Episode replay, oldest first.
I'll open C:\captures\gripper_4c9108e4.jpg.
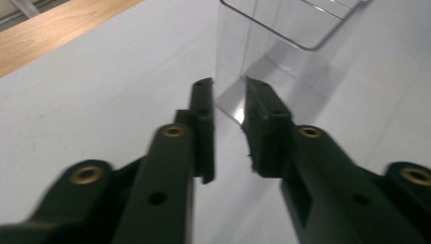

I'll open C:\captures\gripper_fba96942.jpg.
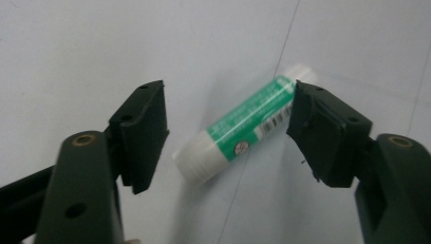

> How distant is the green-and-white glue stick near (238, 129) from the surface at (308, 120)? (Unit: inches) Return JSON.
{"answer_in": 1.8}
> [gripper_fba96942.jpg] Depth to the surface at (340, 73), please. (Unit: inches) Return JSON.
{"answer_in": 6.1}
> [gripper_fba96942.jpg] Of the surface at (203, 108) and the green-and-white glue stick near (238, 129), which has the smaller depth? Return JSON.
{"answer": "green-and-white glue stick near (238, 129)"}
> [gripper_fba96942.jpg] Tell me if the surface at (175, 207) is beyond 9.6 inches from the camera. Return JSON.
{"answer": false}
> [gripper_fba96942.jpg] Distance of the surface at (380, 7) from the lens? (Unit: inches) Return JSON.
{"answer_in": 6.3}
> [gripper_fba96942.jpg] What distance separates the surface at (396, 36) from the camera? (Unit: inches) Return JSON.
{"answer_in": 6.1}
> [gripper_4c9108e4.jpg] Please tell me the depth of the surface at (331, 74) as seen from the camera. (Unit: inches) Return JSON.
{"answer_in": 9.3}
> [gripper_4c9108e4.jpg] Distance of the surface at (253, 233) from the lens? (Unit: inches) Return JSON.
{"answer_in": 6.3}
